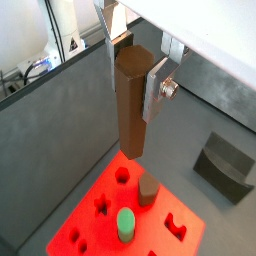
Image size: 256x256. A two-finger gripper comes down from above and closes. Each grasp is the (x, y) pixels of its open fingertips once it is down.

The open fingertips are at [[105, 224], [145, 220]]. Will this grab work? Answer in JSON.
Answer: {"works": true}

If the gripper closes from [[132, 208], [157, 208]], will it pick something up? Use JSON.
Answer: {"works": false, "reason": "finger_hits_object"}

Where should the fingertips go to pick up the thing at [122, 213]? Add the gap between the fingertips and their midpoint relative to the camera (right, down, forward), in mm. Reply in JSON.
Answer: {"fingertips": [[112, 227], [139, 227]], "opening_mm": 53, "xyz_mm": [2, 143, 302]}

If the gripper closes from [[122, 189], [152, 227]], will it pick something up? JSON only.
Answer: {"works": false, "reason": "slips"}

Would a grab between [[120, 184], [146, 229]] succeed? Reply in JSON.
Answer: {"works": false, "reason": "slips"}

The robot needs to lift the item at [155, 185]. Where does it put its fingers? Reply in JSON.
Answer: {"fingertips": [[132, 188], [162, 200]]}

